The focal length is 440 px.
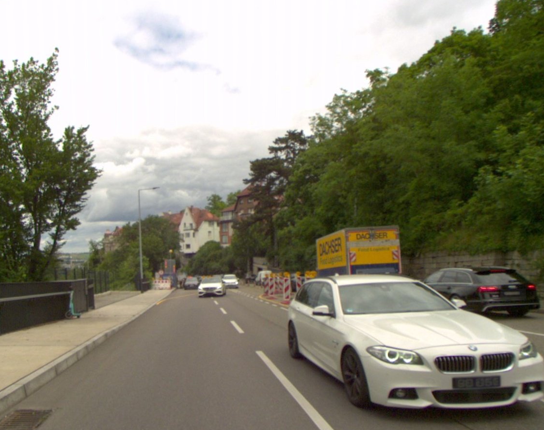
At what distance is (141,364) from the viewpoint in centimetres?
793

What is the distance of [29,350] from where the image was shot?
8336mm

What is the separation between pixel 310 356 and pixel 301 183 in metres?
56.8

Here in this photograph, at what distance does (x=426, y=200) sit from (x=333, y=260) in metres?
5.86

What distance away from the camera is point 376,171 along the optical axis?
3023cm

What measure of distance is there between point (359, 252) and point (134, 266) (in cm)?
3876

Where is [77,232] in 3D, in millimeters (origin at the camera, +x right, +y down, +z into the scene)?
(-6590, 536, 14007)

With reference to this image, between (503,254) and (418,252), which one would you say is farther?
(418,252)

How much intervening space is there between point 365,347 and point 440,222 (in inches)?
777

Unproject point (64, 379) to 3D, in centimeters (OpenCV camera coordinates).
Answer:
(-351, 274, 667)

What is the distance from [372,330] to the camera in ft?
19.8

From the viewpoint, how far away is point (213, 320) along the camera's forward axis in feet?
50.1

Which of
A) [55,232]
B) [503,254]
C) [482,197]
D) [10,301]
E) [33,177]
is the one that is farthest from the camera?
[482,197]

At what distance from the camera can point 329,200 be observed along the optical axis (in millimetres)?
40324

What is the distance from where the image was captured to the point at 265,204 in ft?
219

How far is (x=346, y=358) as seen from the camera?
564cm

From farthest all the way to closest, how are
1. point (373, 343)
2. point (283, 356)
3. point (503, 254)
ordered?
1. point (503, 254)
2. point (283, 356)
3. point (373, 343)

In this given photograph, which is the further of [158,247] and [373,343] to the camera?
[158,247]

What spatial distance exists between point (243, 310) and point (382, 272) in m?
6.98

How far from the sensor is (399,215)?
29.1 metres

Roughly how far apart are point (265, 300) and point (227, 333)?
12.8 m

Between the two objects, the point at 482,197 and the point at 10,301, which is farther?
the point at 482,197

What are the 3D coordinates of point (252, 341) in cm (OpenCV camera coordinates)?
(-51, 305, 1041)
